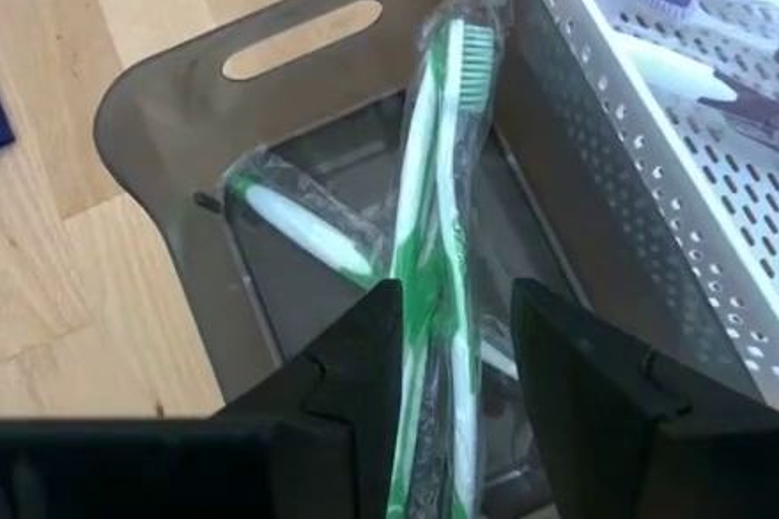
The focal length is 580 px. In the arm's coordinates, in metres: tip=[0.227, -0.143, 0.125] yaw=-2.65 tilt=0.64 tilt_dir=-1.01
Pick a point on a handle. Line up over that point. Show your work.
Handle: at (432, 323)
Going straight down, the gripper lands at: (442, 331)
Error right in the picture ≈ -0.003 m
Error up in the picture ≈ 0.003 m
Picture right, in the arm's axes = (cos(yaw), sin(yaw)) = (cos(-2.65), sin(-2.65)) = (-0.882, -0.472)
Picture up, in the arm's axes = (-sin(yaw), cos(yaw)) = (0.472, -0.882)
Move = error right × picture right + error up × picture up = -0.003 × (-0.882, -0.472) + 0.003 × (0.472, -0.882) = (0.004, -0.001) m
Target = tip + move = (0.227, -0.143) + (0.004, -0.001) = (0.231, -0.144) m
Length of the move = √(0.004² + (-0.001)²) = 0.004 m
Already lined up (within 0.02 m)? 0.004 < 0.02, so yes
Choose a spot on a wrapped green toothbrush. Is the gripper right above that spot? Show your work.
Wrapped green toothbrush: at (439, 185)
Going straight down, the gripper lands at: (442, 331)
Error right in the picture ≈ 0.000 m
Error up in the picture ≈ 0.048 m
Picture right, in the arm's axes = (cos(yaw), sin(yaw)) = (cos(-2.65), sin(-2.65)) = (-0.882, -0.472)
Picture up, in the arm's axes = (-sin(yaw), cos(yaw)) = (0.472, -0.882)
Move = error right × picture right + error up × picture up = 0.000 × (-0.882, -0.472) + 0.048 × (0.472, -0.882) = (0.023, -0.042) m
Target = tip + move = (0.227, -0.143) + (0.023, -0.042) = (0.250, -0.185) m
Length of the move = √(0.023² + (-0.042)²) = 0.048 m
Lined up (within 0.02 m)? 0.048 ≥ 0.02, so no
